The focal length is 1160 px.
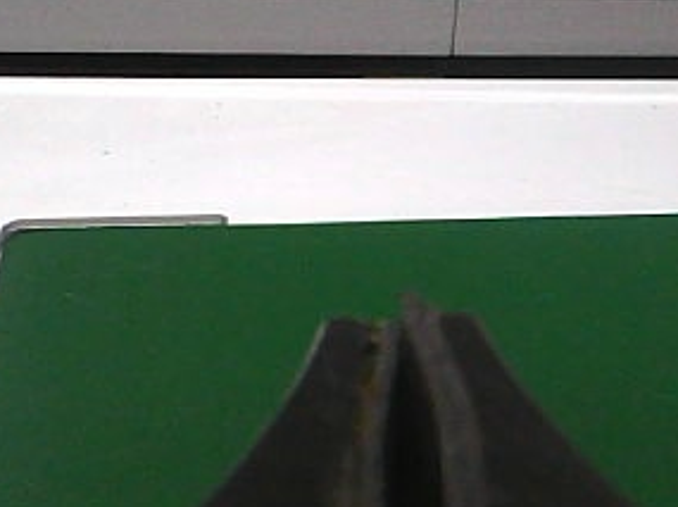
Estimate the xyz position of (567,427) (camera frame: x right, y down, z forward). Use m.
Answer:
(0.070, 0.052, 0.360)

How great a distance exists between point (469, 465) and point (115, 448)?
0.919 feet

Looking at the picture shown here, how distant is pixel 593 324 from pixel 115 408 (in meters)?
0.156

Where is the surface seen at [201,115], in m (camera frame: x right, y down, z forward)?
(-0.069, -0.069, 0.583)

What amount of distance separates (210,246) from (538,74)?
0.265m

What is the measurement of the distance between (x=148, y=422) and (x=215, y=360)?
0.030 meters

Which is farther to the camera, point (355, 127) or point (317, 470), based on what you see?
point (355, 127)

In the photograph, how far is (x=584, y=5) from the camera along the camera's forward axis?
58.2 centimetres

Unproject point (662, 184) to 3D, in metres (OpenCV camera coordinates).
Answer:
(0.154, -0.033, 0.549)

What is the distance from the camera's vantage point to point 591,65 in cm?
61.4

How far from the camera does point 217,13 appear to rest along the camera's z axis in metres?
0.586

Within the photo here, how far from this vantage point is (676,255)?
0.413 m

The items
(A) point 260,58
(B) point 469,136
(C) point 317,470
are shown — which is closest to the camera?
(C) point 317,470

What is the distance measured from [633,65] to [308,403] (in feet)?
1.812

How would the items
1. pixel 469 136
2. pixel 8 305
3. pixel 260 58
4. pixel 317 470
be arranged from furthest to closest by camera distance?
pixel 260 58
pixel 469 136
pixel 8 305
pixel 317 470

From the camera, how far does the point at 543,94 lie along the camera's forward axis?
1.966ft

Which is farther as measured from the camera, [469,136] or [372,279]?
[469,136]

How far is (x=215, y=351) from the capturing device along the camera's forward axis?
38.1 centimetres

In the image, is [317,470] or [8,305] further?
[8,305]

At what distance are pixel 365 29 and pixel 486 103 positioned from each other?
7.3 centimetres

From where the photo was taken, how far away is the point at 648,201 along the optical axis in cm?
54.0

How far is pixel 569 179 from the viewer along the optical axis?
550mm

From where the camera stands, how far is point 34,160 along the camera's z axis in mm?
556
